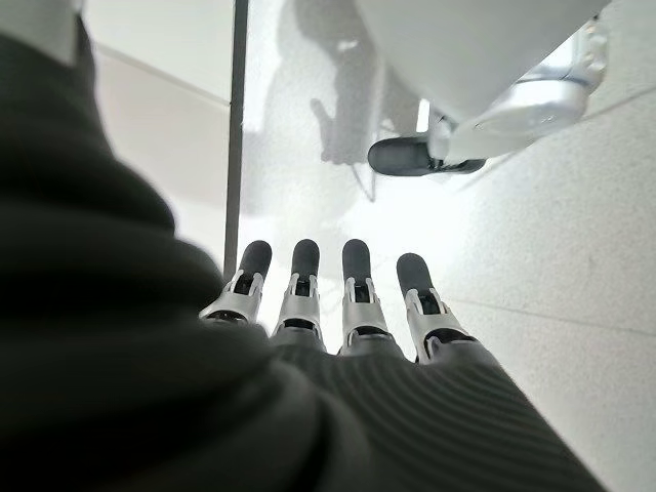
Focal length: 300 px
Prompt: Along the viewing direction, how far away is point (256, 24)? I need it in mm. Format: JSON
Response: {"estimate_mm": 529}

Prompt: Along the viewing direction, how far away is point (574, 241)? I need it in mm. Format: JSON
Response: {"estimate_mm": 470}

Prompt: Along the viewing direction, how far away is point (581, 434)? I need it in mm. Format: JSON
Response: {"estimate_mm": 530}

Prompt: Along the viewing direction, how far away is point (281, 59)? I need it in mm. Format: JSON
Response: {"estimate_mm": 534}

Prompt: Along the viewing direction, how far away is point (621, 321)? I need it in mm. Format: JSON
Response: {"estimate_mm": 477}

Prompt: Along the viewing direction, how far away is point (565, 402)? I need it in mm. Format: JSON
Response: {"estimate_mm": 523}

